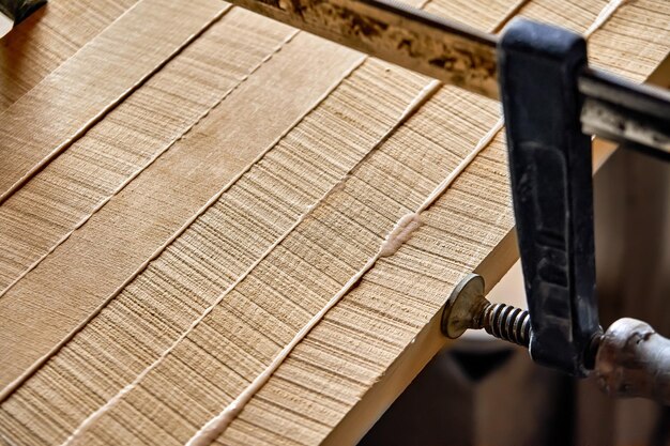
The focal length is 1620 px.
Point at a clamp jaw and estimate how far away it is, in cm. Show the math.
Position in the image: (552, 187)
Endpoints: (536, 24), (572, 373)
Span in the image = √((572 − 536)² + (373 − 24)²) = 351 px
Physical span ≈ 13.0 cm
Distance from the camera = focal length × physical span / span in the image = 1620 × 13.0 / 351 = 60.0 cm
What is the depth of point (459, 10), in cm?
80.6
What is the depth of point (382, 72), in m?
0.78
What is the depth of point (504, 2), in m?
0.81
